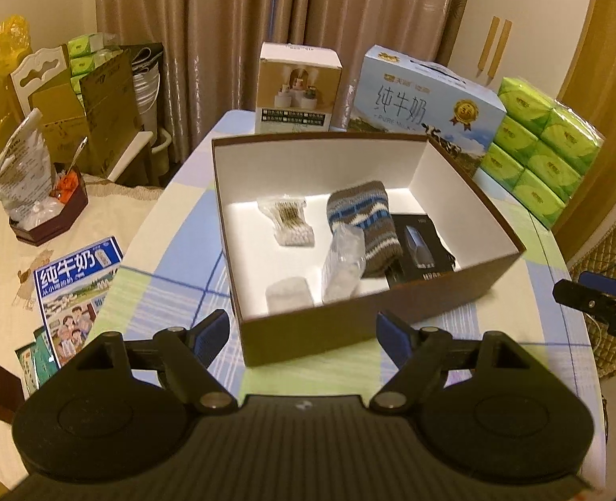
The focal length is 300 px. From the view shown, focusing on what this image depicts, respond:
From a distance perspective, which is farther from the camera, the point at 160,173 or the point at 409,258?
the point at 160,173

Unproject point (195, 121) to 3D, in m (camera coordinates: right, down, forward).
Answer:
(-0.598, -0.679, 1.392)

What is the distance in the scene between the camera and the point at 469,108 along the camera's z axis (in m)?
0.418

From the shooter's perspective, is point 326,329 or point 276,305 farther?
point 276,305

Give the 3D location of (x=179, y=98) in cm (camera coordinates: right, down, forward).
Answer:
(-64.6, -76.4, 126.1)

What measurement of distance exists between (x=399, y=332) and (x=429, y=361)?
0.114 ft

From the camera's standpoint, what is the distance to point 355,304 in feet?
0.755

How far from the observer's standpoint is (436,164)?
0.430 meters

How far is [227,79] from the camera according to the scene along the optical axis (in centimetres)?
128.9

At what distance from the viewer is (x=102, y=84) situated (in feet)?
2.344

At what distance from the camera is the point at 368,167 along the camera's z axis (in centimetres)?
44.7

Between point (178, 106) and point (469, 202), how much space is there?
1443 millimetres

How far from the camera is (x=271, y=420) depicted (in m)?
0.055

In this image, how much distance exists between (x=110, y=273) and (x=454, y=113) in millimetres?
722

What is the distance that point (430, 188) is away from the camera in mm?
456

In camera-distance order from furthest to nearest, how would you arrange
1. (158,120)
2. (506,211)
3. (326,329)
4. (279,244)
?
(158,120)
(506,211)
(279,244)
(326,329)

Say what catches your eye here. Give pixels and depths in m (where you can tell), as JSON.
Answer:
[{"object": "small white carton", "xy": [298, 94], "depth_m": 0.435}, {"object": "clear plastic packet", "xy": [344, 264]}, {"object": "open brown box", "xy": [352, 332], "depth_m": 0.288}, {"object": "striped knitted sock", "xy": [364, 224]}, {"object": "checked tabletop", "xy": [168, 292], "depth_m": 0.327}]

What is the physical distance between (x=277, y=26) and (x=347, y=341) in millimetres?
1284
